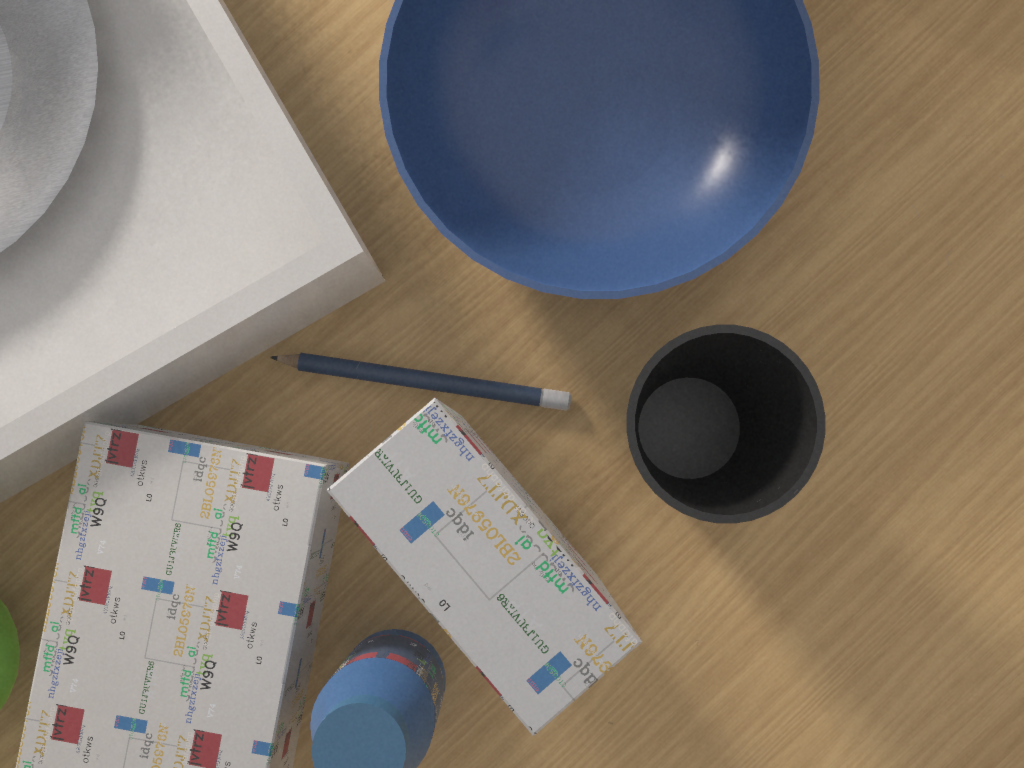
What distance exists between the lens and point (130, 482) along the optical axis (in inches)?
17.01

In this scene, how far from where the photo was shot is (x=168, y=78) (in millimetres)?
502

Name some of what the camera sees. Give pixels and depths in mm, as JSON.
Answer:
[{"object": "pen", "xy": [427, 380], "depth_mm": 490}, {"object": "bowl", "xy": [599, 131], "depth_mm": 500}]

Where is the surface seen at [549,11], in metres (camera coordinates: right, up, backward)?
(0.016, 0.157, -0.501)

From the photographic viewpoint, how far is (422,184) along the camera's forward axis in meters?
0.47

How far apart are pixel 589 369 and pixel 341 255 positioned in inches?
4.93

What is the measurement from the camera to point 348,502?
0.32 meters

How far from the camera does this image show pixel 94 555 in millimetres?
431

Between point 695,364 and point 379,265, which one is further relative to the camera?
point 379,265

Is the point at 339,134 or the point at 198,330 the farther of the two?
the point at 339,134

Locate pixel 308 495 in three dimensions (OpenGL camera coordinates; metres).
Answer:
(-0.074, -0.041, -0.432)

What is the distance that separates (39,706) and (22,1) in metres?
0.28

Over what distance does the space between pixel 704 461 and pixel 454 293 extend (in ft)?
0.41

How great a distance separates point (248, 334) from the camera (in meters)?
0.45

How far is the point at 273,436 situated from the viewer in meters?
0.50

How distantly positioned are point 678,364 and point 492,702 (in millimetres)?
161

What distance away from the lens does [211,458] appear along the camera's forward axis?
432 millimetres
